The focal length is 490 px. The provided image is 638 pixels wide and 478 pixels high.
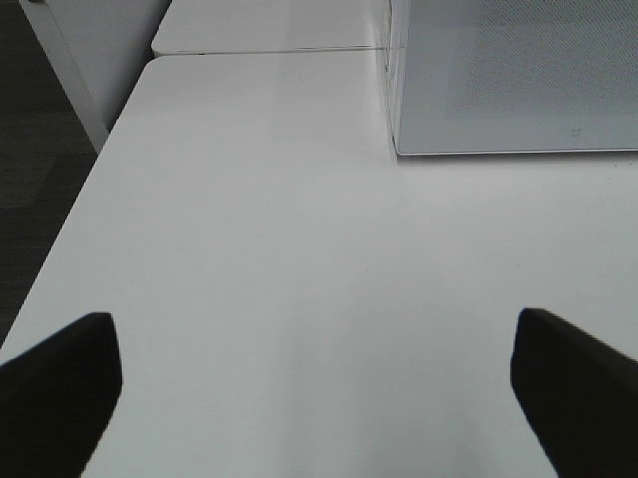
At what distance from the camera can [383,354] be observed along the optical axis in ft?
1.258

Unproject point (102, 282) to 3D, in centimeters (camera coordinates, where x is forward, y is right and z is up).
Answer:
(44.8, -19.4, -5.9)

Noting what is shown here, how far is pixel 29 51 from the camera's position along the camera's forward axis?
2422 millimetres

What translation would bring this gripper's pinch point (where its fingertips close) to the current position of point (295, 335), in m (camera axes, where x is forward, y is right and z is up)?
(0.279, -0.017, -0.064)

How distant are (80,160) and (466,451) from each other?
185.0cm

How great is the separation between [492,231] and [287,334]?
0.689 ft

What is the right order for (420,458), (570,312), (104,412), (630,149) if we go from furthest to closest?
(630,149)
(570,312)
(420,458)
(104,412)

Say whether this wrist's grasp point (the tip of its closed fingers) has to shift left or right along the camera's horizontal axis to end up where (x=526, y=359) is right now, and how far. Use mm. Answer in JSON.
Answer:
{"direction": "right", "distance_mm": 49}

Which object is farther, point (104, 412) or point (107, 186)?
point (107, 186)

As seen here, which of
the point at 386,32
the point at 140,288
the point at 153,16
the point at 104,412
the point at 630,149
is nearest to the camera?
the point at 104,412

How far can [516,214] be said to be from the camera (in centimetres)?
46.5

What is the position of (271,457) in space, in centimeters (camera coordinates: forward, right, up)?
(34.0, -3.1, -16.5)

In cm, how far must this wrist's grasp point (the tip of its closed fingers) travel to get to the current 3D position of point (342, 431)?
25.7

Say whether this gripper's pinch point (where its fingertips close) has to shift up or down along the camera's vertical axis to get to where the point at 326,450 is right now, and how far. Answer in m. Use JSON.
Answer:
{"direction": "down", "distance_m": 0.129}

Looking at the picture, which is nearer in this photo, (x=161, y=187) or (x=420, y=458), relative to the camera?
(x=420, y=458)

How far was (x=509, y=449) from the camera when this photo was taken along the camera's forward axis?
333 mm

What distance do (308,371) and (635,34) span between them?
1.241 feet

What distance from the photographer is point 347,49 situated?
0.681 m

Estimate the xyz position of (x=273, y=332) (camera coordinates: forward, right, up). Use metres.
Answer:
(0.402, -0.035, -0.094)

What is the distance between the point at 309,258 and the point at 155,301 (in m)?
0.140

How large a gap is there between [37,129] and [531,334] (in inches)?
88.82

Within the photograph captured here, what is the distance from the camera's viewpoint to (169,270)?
451 millimetres

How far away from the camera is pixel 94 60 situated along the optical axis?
593 mm

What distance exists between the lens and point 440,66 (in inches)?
16.80

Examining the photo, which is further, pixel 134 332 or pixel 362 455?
pixel 134 332

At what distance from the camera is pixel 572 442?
0.099 m

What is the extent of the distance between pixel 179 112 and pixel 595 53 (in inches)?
17.63
